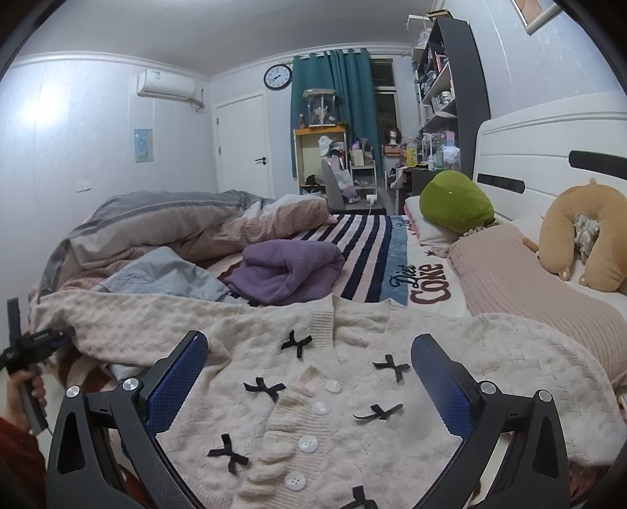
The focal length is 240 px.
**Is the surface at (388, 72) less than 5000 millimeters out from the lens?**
Yes.

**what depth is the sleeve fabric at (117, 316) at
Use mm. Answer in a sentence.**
The sleeve fabric at (117, 316) is at a depth of 361 millimeters.

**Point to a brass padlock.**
The camera can't see the brass padlock from here.

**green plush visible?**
Yes.

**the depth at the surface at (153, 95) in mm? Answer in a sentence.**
The surface at (153, 95) lies at roughly 1989 millimeters from the camera.

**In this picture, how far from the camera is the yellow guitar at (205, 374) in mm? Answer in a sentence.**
This photo doesn't show any yellow guitar.

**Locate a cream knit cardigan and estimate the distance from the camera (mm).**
(336, 376), 332 millimeters

